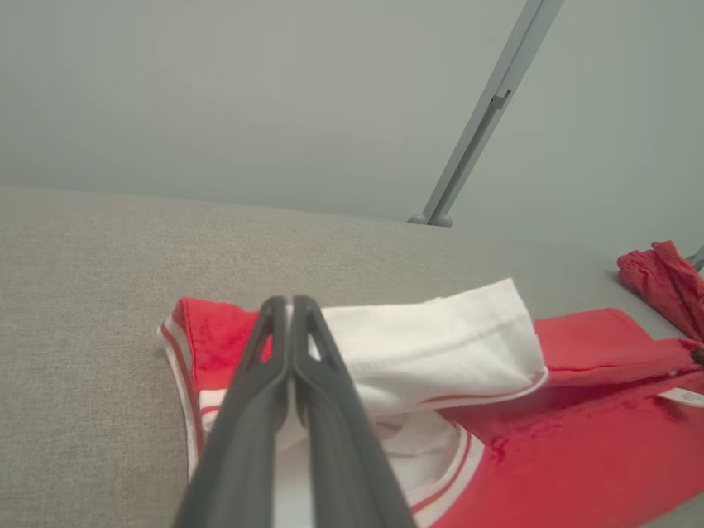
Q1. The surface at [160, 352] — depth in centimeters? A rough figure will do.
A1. 22 cm

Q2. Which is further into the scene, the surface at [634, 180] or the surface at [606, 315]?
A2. the surface at [634, 180]

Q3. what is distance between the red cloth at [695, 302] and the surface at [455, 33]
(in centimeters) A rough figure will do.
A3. 50 cm

